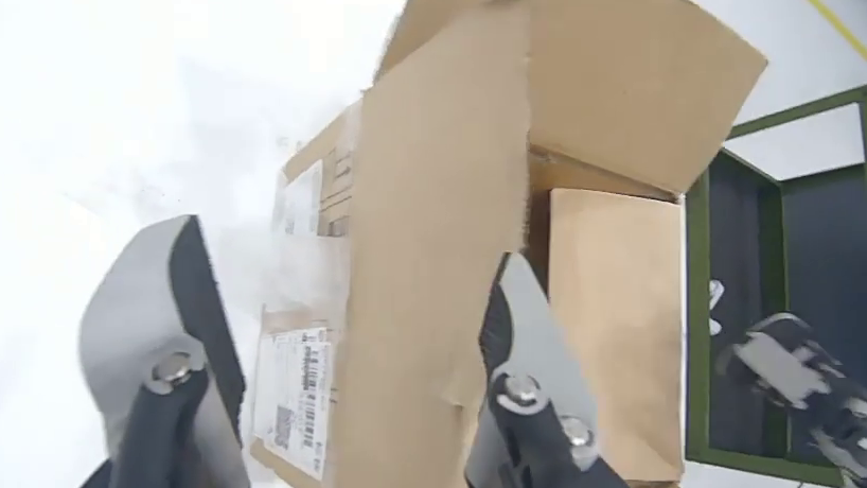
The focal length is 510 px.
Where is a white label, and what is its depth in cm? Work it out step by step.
Position in the image: (289, 408)
Endpoints: (288, 460), (297, 330)
Size in pixels = sqrt((297 - 288)**2 + (460 - 330)**2) = 130 px
True size ~ 8.2 cm
Distance from the camera = focal length * true size / size in pixels = 510 * 8.2 / 130 = 32.2 cm
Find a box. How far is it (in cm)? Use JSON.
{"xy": [544, 112], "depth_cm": 32.8}
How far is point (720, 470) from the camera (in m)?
1.735
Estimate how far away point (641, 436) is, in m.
0.391
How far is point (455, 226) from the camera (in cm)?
20.3
